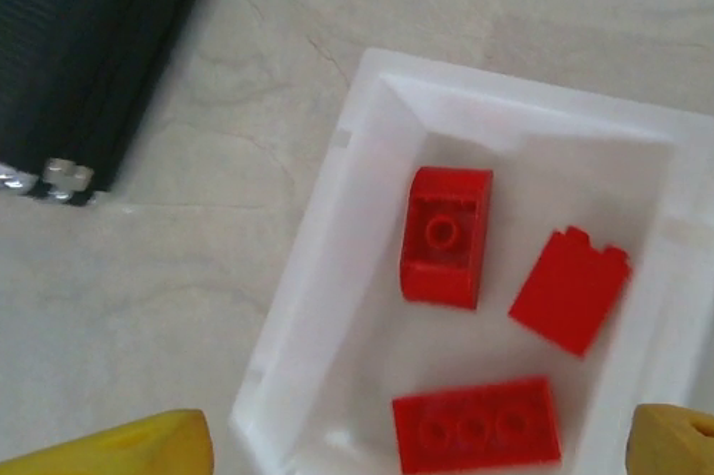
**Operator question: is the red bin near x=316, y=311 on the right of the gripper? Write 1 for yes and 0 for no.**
0

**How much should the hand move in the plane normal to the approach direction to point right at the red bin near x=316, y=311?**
0.036 metres left and 0.048 metres down

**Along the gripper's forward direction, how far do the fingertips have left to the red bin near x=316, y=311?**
0.105 metres

